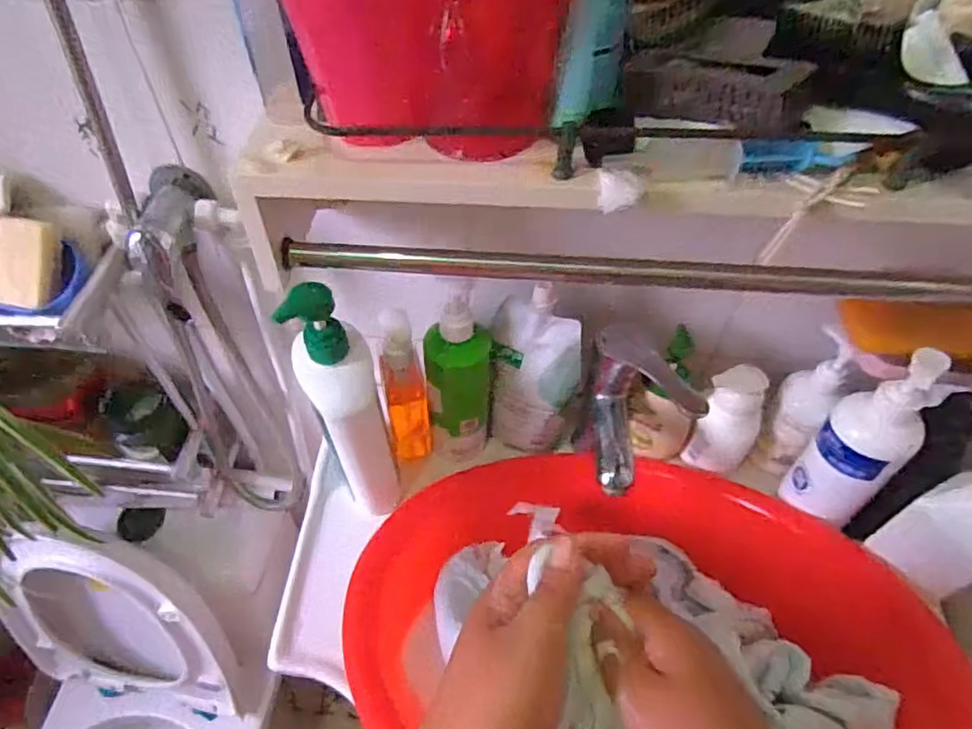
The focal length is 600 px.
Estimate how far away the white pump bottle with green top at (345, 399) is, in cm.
52.8
